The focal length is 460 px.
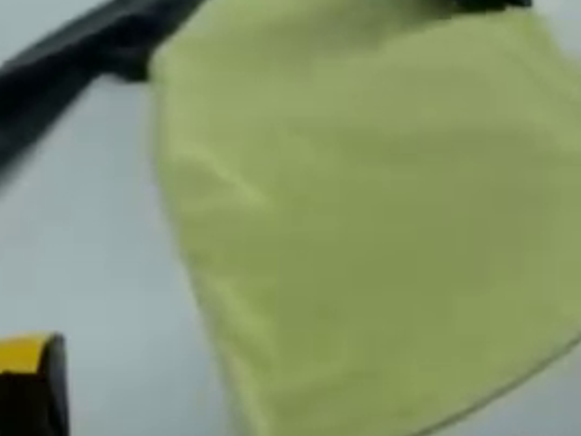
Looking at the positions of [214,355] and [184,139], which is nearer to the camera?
[214,355]

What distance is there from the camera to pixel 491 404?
18.3cm

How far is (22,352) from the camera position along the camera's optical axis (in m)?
0.091

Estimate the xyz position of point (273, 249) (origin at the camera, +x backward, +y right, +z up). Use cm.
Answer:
(-22.0, -0.8, -1.5)

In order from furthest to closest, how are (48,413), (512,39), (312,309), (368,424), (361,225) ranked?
1. (512,39)
2. (361,225)
3. (312,309)
4. (368,424)
5. (48,413)

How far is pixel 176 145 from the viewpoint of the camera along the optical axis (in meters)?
0.250

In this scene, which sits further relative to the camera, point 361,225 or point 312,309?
point 361,225

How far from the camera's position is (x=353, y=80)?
28.6cm

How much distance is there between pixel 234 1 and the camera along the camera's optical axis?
33.0 centimetres

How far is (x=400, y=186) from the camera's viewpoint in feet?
0.799

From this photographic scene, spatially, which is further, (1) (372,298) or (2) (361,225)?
(2) (361,225)

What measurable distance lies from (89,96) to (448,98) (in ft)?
0.779

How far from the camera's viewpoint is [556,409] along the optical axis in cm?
17.9

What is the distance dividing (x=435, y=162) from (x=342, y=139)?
0.056 meters

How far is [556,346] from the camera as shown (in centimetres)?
19.6

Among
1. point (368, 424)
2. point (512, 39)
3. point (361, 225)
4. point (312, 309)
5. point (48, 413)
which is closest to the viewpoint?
point (48, 413)

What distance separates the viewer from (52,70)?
0.865ft

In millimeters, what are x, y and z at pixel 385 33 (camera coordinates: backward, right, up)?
(-319, 71, 138)

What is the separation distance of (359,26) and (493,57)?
0.358 feet

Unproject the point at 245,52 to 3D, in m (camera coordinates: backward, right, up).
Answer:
(-0.295, -0.032, 0.111)

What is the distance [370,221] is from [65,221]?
6.25 inches

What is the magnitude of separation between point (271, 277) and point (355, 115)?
11.7cm

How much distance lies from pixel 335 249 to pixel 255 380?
0.074m
